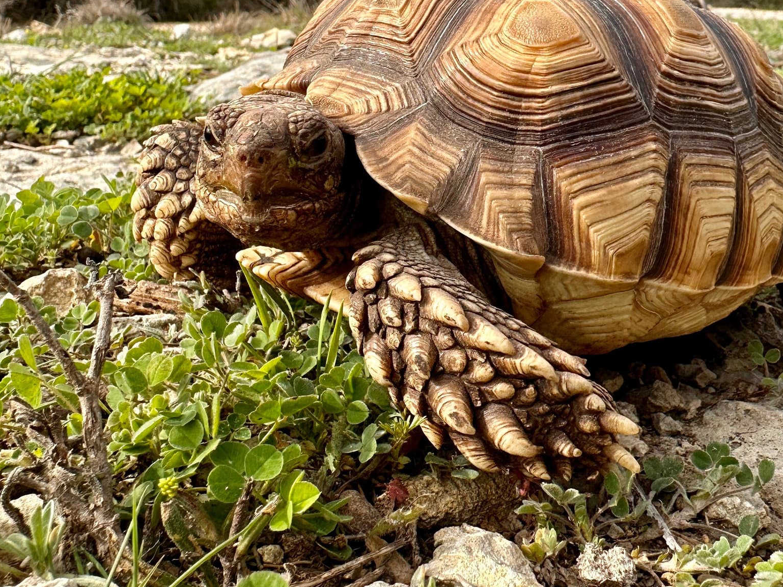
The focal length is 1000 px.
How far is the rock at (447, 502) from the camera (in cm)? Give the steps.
Opposite edges: (377, 498), (517, 506)
True size ≈ 3.3 cm
Size in the image = √((517 − 377)² + (506 − 498)²) = 140 px
Depth = focal length × true size / size in the image = 1000 × 3.3 / 140 = 23.6 cm
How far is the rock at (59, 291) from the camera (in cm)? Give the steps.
Opposite edges: (19, 286), (88, 286)
True size ≈ 2.2 cm
Size in the image = 88 − 19 = 69 px
Depth = focal length × true size / size in the image = 1000 × 2.2 / 69 = 31.9 cm
